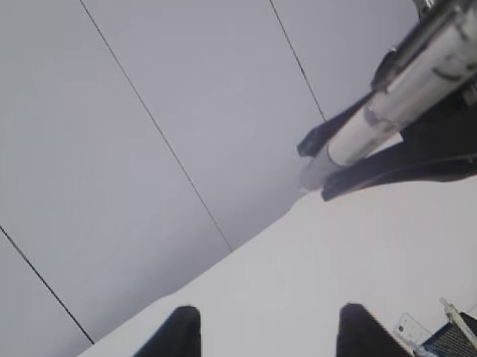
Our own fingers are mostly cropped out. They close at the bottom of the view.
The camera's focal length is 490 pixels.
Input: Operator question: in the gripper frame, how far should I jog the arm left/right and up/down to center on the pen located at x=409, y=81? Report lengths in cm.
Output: 3.6 centimetres right / 5.8 centimetres up.
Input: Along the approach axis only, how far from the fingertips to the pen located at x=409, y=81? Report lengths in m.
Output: 0.030 metres.
